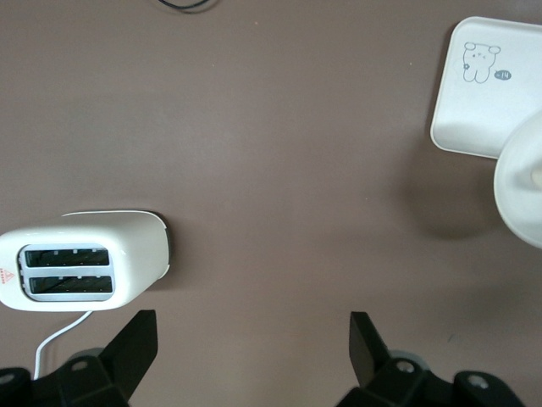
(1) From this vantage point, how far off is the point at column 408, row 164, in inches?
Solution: about 22.9 in
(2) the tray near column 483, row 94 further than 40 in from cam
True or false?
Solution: false
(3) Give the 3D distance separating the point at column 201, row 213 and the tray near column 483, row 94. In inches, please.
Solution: about 21.1 in
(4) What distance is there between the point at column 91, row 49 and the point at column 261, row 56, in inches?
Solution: about 12.0 in
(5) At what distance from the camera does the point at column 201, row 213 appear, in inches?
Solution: about 24.1 in
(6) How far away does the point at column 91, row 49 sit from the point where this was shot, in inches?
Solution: about 23.0 in
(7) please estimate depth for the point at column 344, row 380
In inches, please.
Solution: about 25.2 in
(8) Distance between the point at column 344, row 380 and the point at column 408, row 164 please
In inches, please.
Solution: about 16.9 in
